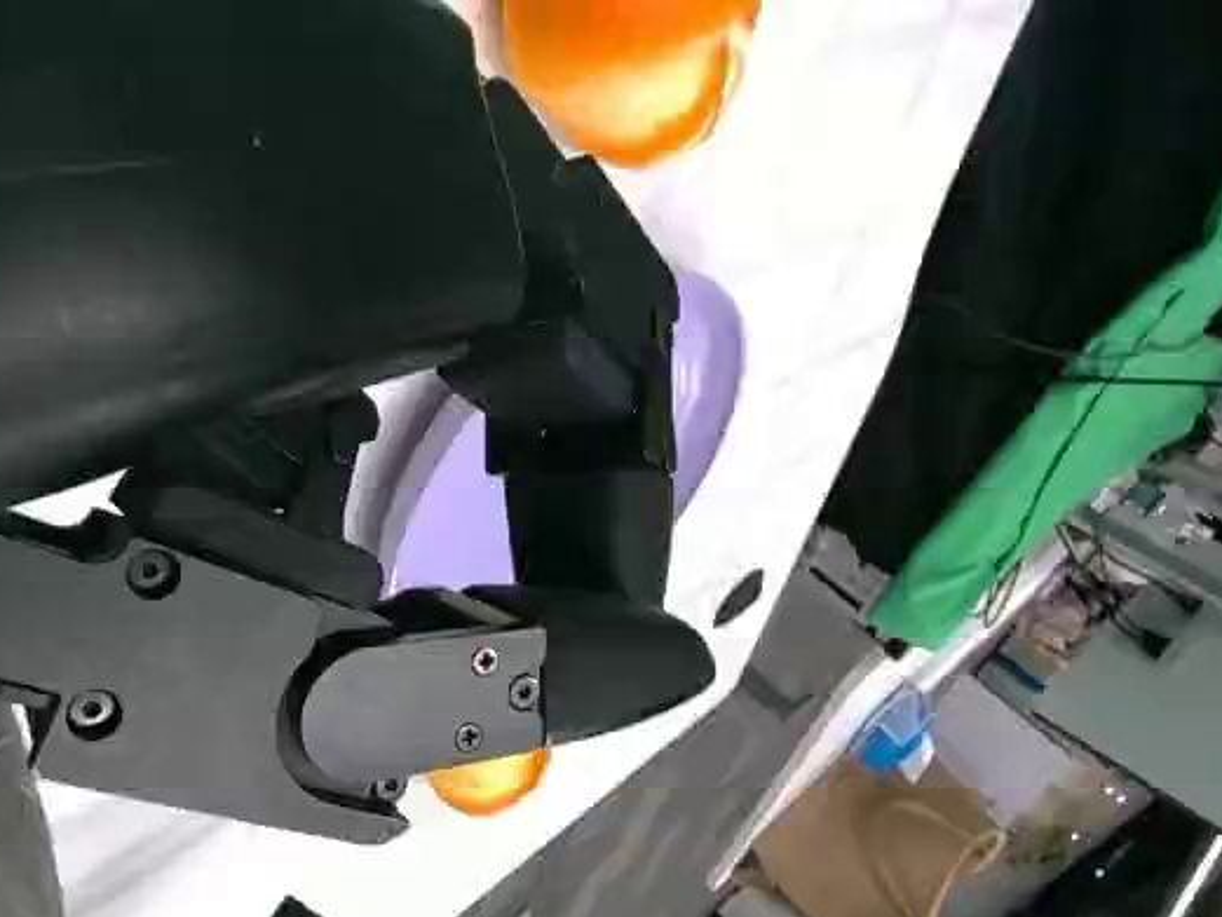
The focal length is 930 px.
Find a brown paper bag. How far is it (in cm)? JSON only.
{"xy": [880, 859], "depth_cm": 121.4}
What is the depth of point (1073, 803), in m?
4.761
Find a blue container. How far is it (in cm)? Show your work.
Pixel: (892, 735)
Edge pixels: (865, 764), (924, 698)
Span in the image = sqrt((924 - 865)^2 + (764 - 698)^2) = 89 px
Actual span ≈ 12.4 cm
Distance from the camera = focal length * actual span / span in the image = 930 * 12.4 / 89 = 129.6 cm
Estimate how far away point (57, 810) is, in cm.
29.4
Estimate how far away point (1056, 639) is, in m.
6.102
